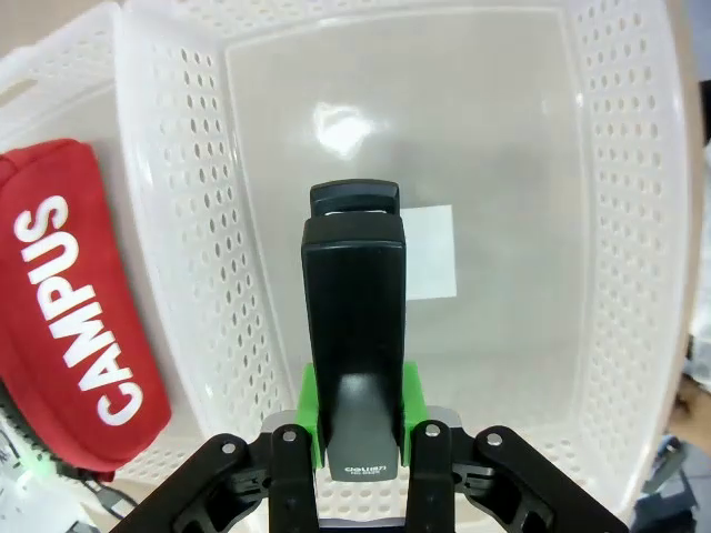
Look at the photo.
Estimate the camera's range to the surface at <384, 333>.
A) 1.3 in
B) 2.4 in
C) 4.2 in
C)
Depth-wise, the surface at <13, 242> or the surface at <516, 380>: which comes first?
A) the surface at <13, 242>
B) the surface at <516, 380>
A)
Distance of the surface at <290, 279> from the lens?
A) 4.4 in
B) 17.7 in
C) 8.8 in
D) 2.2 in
C)
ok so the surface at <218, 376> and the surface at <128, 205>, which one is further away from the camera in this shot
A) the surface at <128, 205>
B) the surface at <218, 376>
A)
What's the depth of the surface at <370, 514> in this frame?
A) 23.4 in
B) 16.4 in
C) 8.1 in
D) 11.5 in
C)
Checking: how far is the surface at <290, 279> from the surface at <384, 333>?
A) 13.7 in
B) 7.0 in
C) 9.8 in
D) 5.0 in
D)
